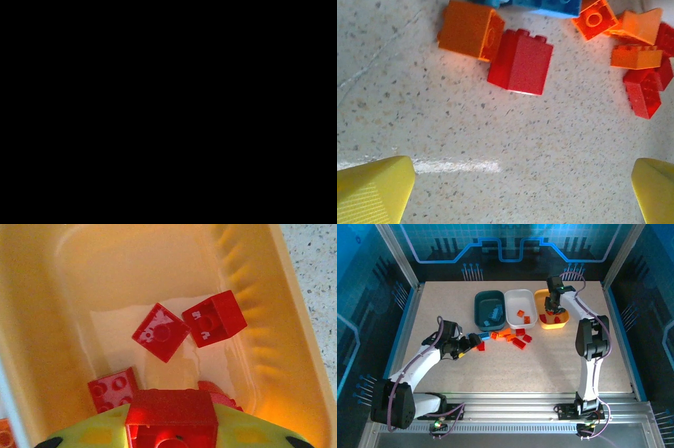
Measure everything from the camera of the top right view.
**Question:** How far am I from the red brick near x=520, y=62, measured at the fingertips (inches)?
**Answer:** 3.0

